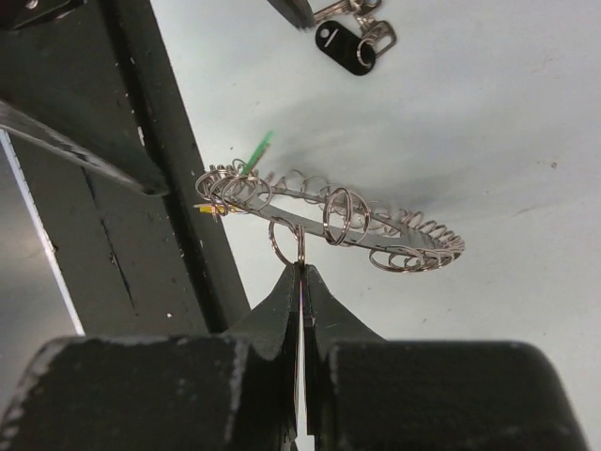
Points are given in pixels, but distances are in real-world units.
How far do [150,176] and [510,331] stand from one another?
0.282 m

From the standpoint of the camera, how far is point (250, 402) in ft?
0.132

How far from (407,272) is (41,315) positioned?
1.112ft

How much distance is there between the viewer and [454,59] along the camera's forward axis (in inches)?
9.94

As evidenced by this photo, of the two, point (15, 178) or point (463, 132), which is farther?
point (15, 178)

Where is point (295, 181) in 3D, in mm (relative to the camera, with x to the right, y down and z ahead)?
(-7, -36, 287)

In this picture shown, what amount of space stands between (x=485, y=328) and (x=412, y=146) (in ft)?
0.499

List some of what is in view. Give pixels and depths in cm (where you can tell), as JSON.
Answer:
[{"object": "black-tagged key", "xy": [347, 42], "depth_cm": 25.7}, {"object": "keyring", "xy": [301, 246]}, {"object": "yellow tag", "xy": [209, 209]}]

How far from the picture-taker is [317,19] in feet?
0.851

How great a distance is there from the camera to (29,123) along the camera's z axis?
0.093 meters

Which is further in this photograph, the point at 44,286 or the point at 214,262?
the point at 44,286

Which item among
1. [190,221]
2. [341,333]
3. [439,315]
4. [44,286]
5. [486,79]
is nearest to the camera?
[341,333]

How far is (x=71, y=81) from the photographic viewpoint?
0.295 metres

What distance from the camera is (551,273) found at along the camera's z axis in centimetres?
26.9

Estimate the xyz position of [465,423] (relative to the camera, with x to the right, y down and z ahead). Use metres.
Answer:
(0.013, 0.016, 0.030)

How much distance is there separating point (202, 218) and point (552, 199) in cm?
26.8

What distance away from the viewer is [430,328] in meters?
0.291

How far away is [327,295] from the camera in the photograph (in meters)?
0.104
